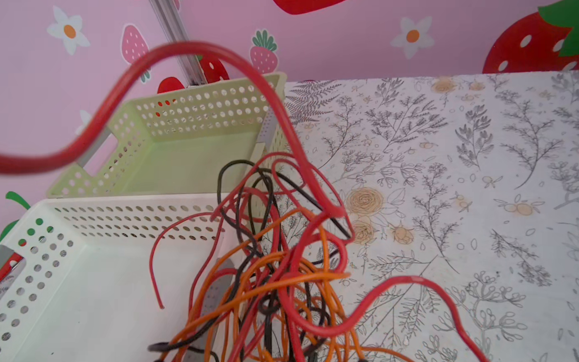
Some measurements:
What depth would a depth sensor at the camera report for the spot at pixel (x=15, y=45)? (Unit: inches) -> 15.7
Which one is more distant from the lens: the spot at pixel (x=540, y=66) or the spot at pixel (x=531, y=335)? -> spot at pixel (x=540, y=66)
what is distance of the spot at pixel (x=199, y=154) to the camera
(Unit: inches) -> 17.9
